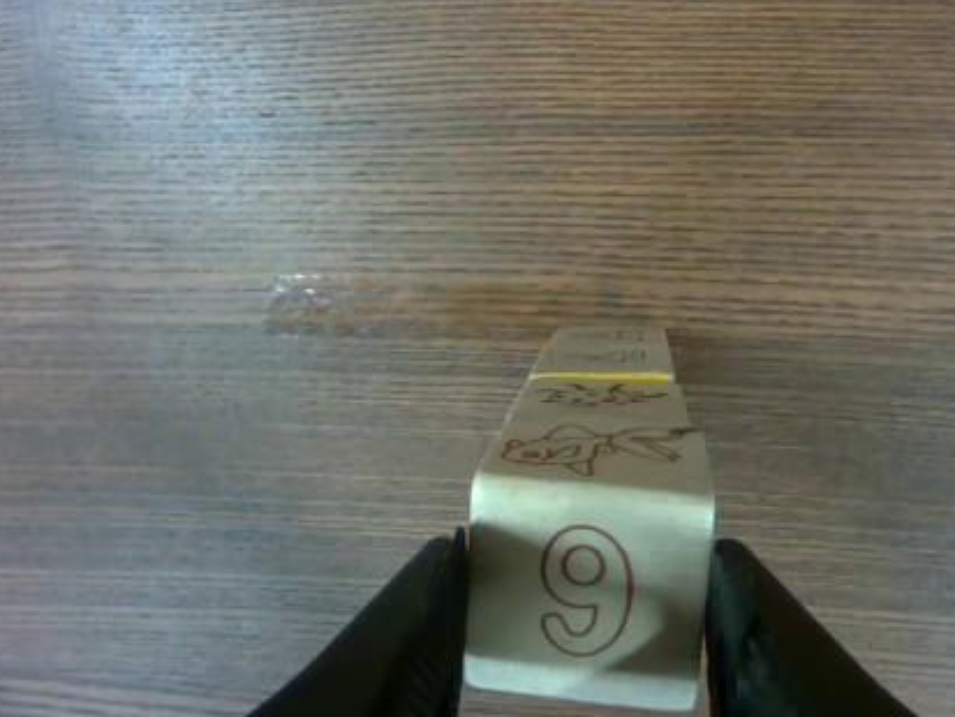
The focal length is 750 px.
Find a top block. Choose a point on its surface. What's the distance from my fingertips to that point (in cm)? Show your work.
Where the fingertips would meet: at (585, 574), depth ≈ 9.5 cm
Top block: at (593, 577), depth ≈ 9.2 cm
Ahead = object depth - fingertip depth = 9.2 - 9.5 = -0.3 cm
Right of the fingertips ≈ 0.1 cm
Down from the fingertips ≈ -0.1 cm
Total distance = √(ahead² + right² + down²) = √((-0.3)² + 0.1² + (-0.1)²) = 0.3 cm
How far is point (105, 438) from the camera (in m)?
0.227
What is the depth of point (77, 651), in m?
0.239
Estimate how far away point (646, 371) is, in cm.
15.3
